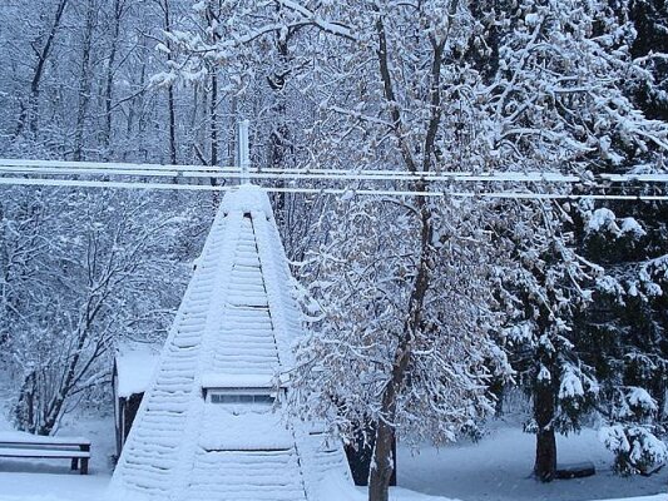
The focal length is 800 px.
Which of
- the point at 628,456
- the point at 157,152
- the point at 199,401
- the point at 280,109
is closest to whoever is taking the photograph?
the point at 199,401

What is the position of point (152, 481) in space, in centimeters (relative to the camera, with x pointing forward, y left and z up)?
(1012, 229, -292)

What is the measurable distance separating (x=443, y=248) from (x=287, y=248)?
13.1m

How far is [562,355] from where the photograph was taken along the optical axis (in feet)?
52.4

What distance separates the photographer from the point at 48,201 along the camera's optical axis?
65.4 feet

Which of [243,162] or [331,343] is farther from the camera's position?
[243,162]

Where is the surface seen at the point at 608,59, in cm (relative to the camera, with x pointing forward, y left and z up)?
(933, -316, 220)

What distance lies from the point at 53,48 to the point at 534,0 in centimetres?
1836

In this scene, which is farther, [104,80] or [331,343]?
[104,80]

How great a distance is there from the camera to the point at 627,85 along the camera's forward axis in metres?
14.3

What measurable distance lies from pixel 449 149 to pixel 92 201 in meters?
12.9

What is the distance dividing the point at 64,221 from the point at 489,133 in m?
14.1

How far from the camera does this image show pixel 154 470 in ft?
33.6

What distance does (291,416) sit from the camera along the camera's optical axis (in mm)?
9602

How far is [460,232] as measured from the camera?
347 inches

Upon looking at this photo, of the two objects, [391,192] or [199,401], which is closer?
[391,192]

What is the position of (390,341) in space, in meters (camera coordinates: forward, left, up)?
(9.23, -0.65, -1.04)

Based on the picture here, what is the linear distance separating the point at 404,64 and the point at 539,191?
7.14ft

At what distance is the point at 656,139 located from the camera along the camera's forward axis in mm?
8618

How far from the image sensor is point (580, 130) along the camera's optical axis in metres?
9.32

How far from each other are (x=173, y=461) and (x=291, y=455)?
1.49 m

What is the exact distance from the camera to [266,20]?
14441 mm

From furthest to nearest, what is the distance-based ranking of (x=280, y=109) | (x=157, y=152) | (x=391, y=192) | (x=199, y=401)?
(x=157, y=152)
(x=280, y=109)
(x=199, y=401)
(x=391, y=192)
